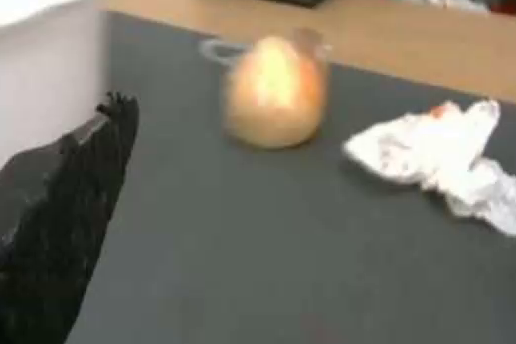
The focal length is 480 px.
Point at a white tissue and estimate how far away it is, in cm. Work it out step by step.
Pixel: (430, 150)
Endpoints: (448, 203), (497, 103)
Apparent size = sqrt((497 - 448)**2 + (203 - 103)**2) = 111 px
Real size ~ 7.2 cm
Distance = focal length * real size / apparent size = 480 * 7.2 / 111 = 31.1 cm
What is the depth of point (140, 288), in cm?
26.0
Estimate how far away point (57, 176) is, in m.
0.09
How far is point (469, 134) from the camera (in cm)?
32.5
